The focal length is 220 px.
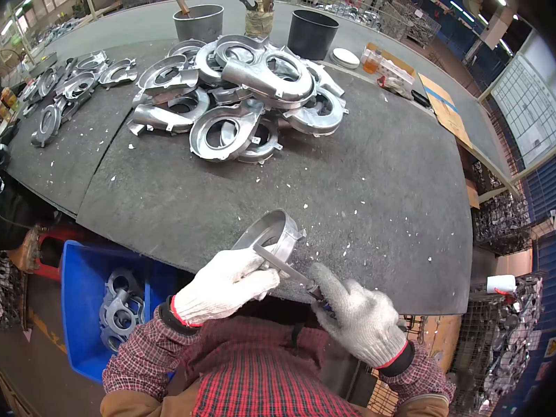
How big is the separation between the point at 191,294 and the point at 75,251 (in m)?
0.67

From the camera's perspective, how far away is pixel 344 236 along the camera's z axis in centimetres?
46.5

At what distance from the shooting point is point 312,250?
1.450 ft

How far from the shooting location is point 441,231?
0.53 metres

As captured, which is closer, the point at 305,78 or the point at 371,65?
the point at 305,78

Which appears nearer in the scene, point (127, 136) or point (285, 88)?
point (285, 88)

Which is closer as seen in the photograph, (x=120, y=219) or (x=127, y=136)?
(x=120, y=219)

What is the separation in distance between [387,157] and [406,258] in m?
0.29

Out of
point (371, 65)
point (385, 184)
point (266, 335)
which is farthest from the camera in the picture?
point (371, 65)

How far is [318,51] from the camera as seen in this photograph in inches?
25.04

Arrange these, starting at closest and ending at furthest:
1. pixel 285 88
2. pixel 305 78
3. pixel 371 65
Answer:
pixel 285 88, pixel 305 78, pixel 371 65

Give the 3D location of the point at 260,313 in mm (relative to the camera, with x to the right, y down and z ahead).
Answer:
(-54, 356, 664)

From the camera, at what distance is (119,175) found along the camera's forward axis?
1.381 ft

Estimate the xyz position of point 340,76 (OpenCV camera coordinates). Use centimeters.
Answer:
(24.0, -48.6, 65.9)

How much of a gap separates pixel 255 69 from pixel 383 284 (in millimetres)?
548

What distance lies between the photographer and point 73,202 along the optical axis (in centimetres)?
37.4

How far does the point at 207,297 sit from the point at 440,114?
115.7cm

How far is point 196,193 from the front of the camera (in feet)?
1.43

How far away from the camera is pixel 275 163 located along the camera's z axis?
19.45 inches

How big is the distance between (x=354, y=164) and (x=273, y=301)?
48.3cm

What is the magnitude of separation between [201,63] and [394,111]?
66.0 centimetres

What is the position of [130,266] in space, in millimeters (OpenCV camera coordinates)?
(-592, 236, 691)

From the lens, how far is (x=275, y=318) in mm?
653
